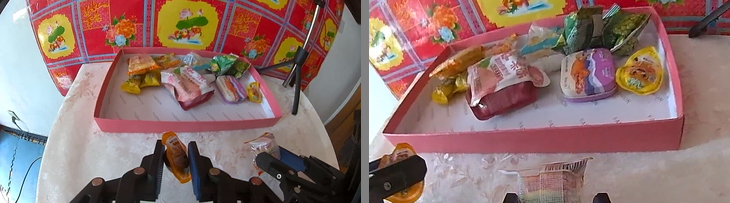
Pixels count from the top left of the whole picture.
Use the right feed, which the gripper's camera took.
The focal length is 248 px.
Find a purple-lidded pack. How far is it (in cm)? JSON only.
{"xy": [588, 73], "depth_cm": 20.1}
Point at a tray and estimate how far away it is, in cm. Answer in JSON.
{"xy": [533, 141], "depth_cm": 16.9}
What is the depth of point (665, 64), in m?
0.191
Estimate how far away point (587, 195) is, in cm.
15.2
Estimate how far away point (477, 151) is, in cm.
19.9
